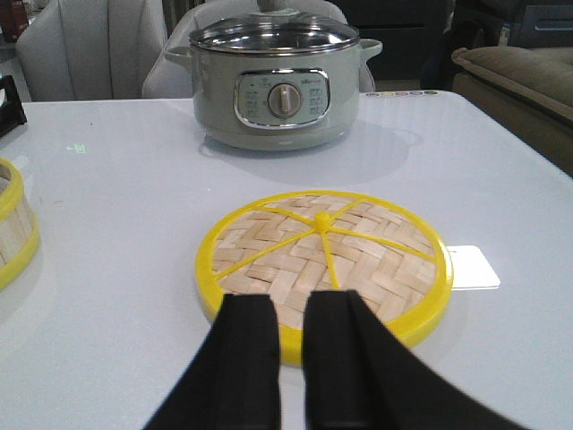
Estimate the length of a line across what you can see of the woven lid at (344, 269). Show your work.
Physical size ≈ 21.1 cm
Endpoints: (199, 292), (447, 254)
Size in the image = √((447 - 199)² + (292 - 254)²) = 251 px
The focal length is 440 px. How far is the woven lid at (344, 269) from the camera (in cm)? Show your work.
Distance = focal length · physical size / size in the image = 440 · 21.1 / 251 = 37.0 cm
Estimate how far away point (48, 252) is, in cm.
42.8
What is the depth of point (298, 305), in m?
0.321
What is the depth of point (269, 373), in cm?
8.2
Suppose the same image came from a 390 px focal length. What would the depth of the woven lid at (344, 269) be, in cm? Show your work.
Distance = focal length · physical size / size in the image = 390 · 21.1 / 251 = 32.8 cm
